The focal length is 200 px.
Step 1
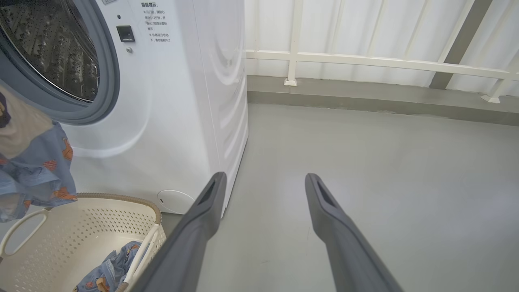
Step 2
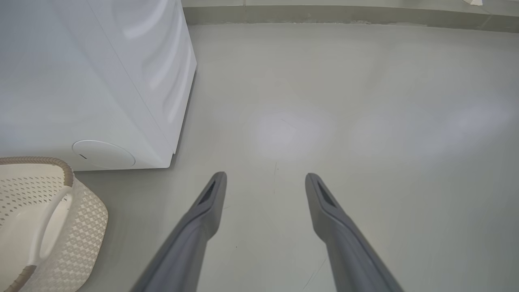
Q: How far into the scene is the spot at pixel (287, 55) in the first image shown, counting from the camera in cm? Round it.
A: 94cm
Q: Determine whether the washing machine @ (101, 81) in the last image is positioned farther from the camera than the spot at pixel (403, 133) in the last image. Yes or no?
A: no
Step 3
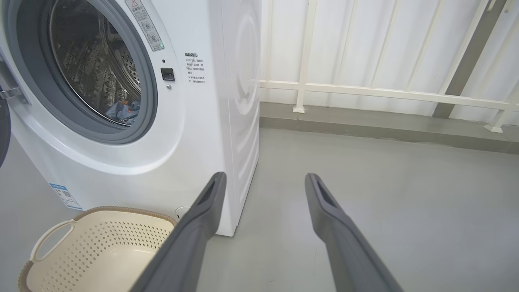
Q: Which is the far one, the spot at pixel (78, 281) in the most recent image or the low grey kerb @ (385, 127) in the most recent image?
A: the low grey kerb @ (385, 127) in the most recent image
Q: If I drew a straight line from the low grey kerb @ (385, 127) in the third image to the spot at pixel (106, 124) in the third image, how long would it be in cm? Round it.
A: 112cm
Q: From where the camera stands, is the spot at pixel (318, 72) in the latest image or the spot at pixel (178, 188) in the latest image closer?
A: the spot at pixel (178, 188) in the latest image
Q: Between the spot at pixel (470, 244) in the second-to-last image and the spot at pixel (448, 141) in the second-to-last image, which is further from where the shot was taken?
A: the spot at pixel (448, 141) in the second-to-last image
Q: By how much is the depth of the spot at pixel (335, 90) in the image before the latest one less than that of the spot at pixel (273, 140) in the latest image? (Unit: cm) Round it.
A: 42cm
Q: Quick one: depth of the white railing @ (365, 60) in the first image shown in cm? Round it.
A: 94cm
